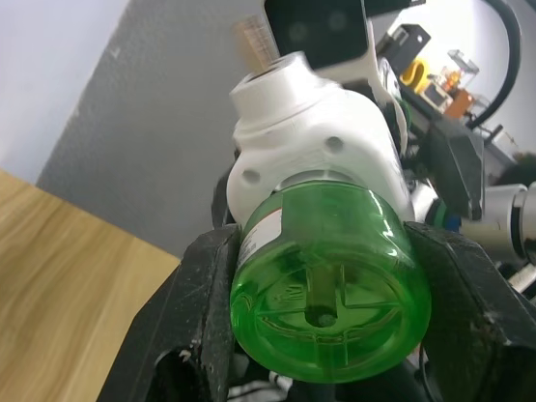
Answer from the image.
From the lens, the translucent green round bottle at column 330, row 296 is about 7.9cm away.
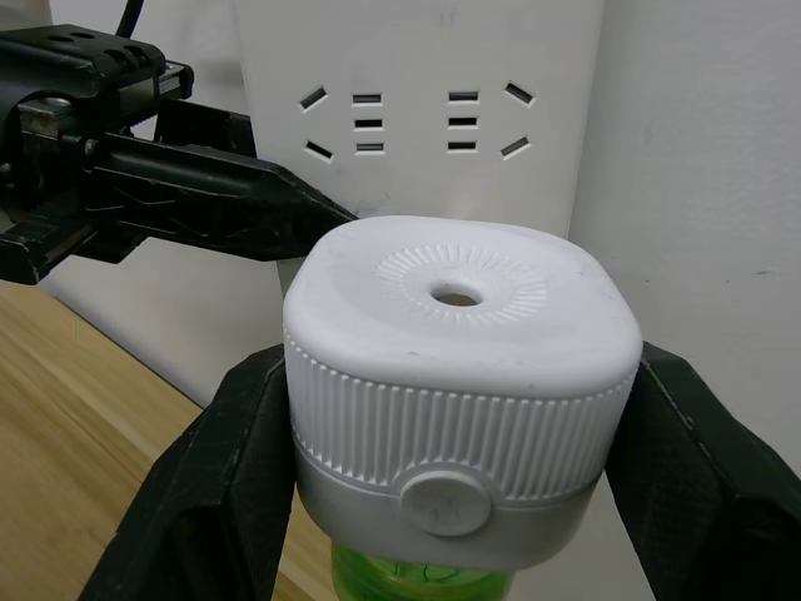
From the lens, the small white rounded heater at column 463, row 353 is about 6.4cm away.
